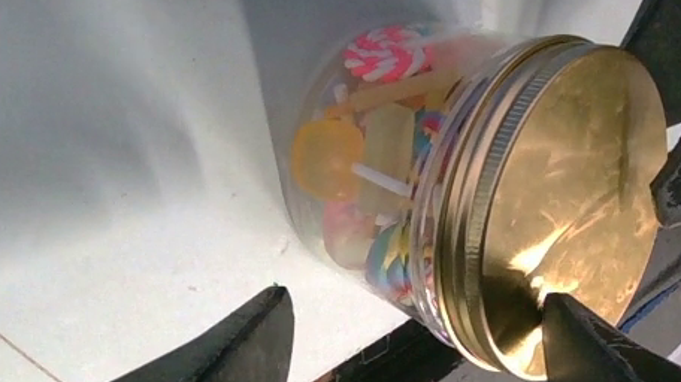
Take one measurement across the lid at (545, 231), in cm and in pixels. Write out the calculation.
Actual span ≈ 7.5 cm
Edges: (509, 371), (593, 46)
Apparent span = √((593 - 509)² + (371 - 46)²) = 336 px
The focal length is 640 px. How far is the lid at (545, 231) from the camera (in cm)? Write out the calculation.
Distance from the camera = focal length · actual span / apparent span = 640 · 7.5 / 336 = 14.3 cm
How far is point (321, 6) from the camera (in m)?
0.167
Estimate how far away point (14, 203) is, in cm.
13.1
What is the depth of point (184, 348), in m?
0.105
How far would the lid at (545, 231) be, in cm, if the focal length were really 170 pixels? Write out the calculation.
Distance from the camera = focal length · actual span / apparent span = 170 · 7.5 / 336 = 3.8 cm
